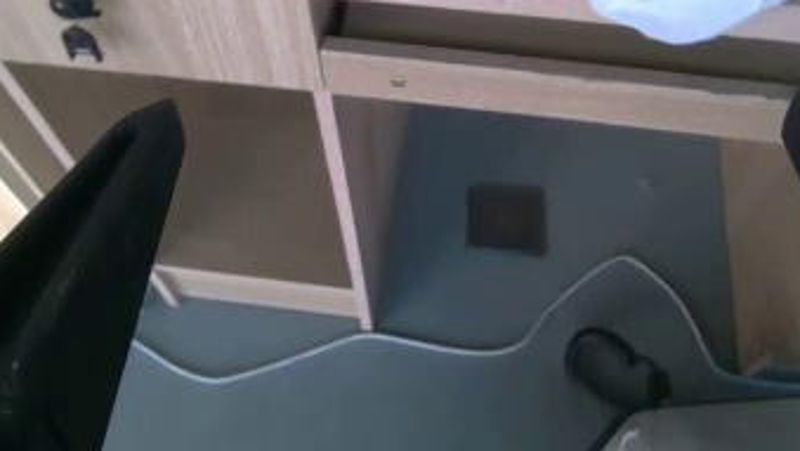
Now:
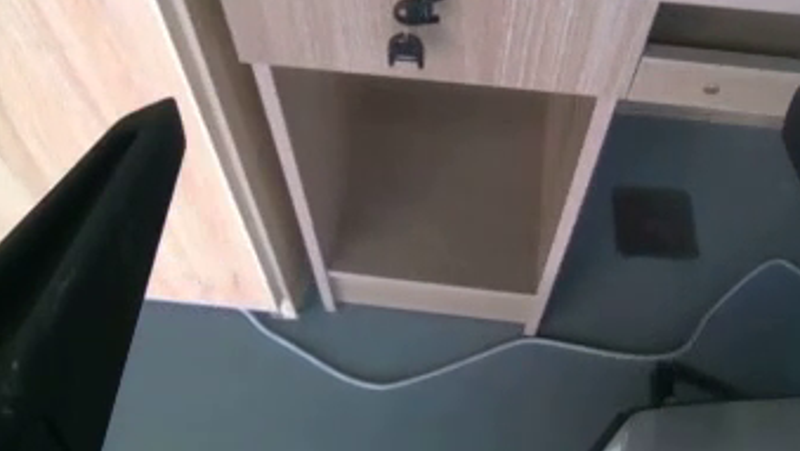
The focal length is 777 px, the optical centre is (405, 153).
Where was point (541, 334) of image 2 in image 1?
[378, 329]
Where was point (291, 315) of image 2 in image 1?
hidden
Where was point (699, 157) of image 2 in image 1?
[559, 154]
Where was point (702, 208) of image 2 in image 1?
[555, 206]
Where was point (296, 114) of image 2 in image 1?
[54, 109]
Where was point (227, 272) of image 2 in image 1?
hidden
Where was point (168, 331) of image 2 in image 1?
hidden
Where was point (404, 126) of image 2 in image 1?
[248, 122]
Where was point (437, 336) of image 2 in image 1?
[274, 329]
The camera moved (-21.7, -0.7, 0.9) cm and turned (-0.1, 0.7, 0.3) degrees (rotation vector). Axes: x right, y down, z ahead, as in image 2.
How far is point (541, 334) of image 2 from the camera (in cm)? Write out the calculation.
Match in image 1: (378, 329)
Lens distortion: small
Corrected for the turn = (378, 329) rotated by (0.1, -0.7, -0.3) degrees = (369, 328)
Shift in x = 369 - 541 = -172 px
Pixels from centre = 369 - 405 = -36 px
Depth = (focal length × move right - pixels from centre × move ahead) / shift = (777 × (-21.7) - (-36) × 0.9) / (-172) = (-16860.9 - (-32.4)) / (-172) = -16828.5 / (-172) = 97.8 cm
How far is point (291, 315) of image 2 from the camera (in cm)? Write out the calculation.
Match in image 1: hidden, so can't triangulate
Estimated depth ≈ 94.5 cm
